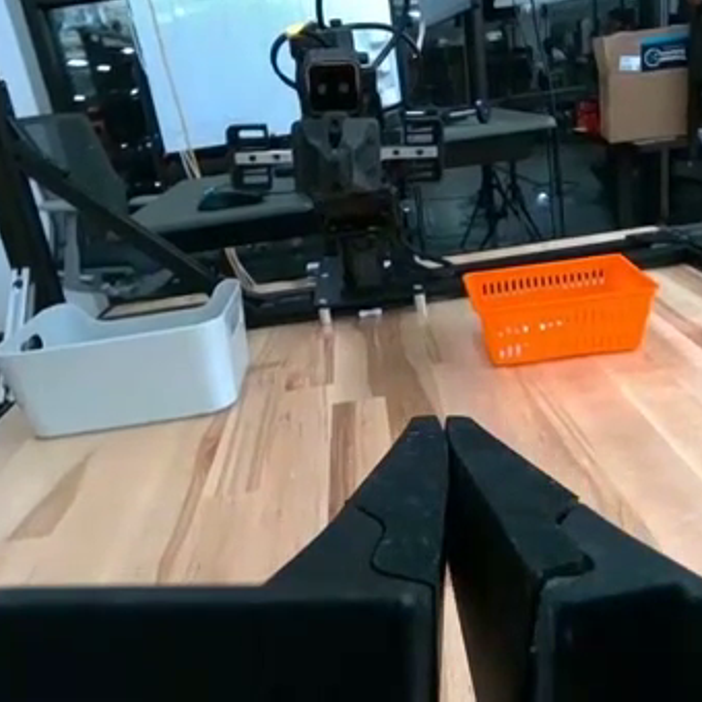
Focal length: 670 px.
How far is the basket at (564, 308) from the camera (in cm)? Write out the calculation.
Physical size ≈ 13.9 cm
Opposite edges: (482, 319), (652, 298)
Size in the image = √((652 − 482)² + (319 − 298)²) = 171 px
Distance = focal length × physical size ÷ size in the image = 670 × 13.9 ÷ 171 = 54.5 cm
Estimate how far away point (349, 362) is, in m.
0.631
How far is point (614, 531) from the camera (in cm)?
6.7
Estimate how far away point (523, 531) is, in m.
0.067
